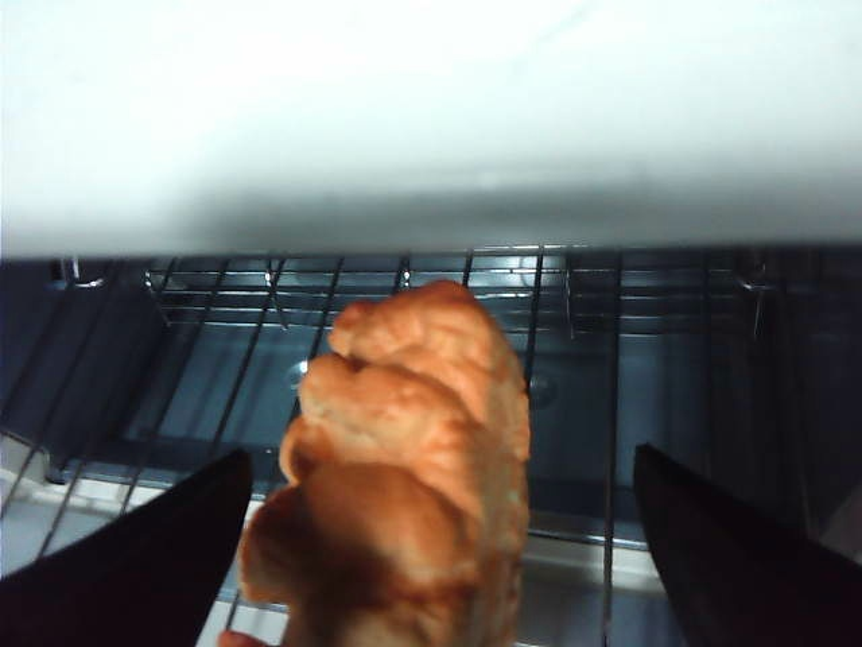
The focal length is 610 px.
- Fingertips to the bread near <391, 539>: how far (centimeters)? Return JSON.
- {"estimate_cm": 3.1}
